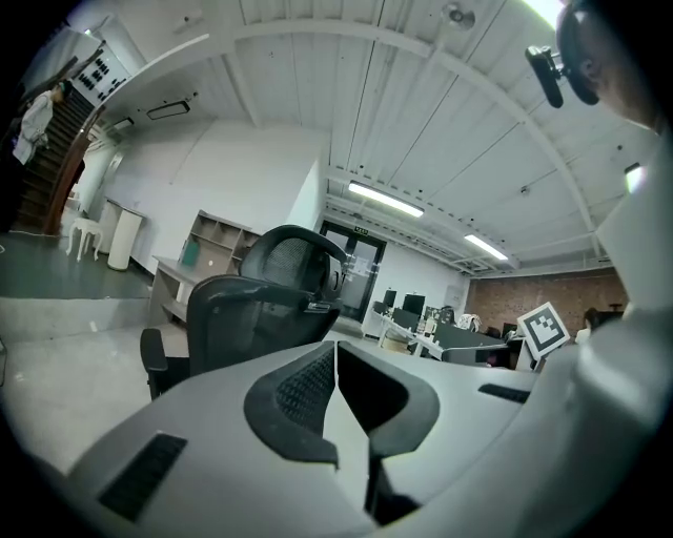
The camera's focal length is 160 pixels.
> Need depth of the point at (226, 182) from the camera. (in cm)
155.1 cm
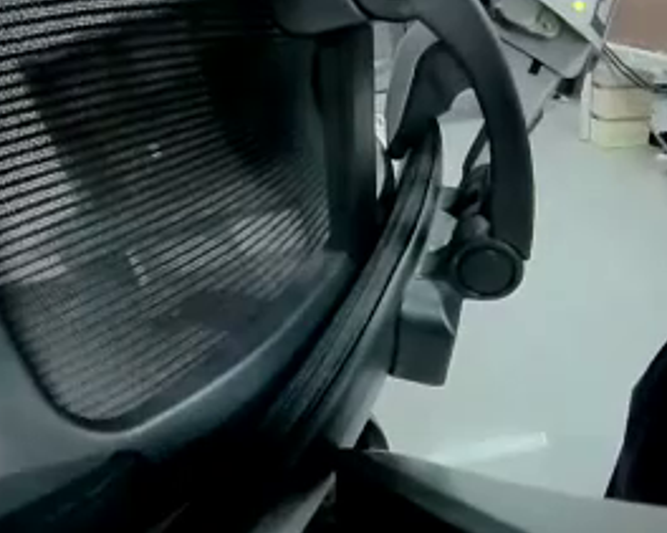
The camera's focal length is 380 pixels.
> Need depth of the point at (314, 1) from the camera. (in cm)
22.2 cm
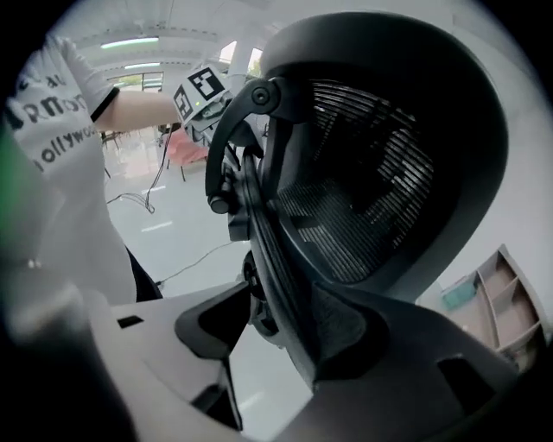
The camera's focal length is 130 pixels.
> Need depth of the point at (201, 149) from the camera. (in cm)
164.8 cm
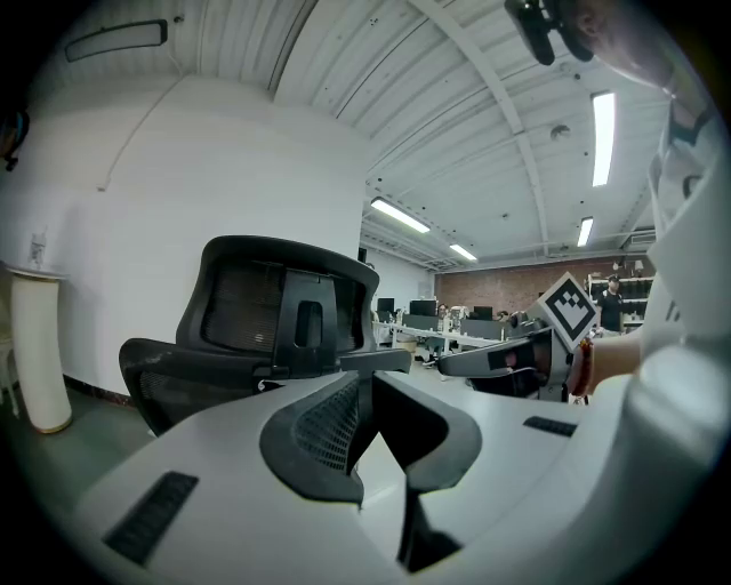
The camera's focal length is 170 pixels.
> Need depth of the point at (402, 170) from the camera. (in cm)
209.4 cm
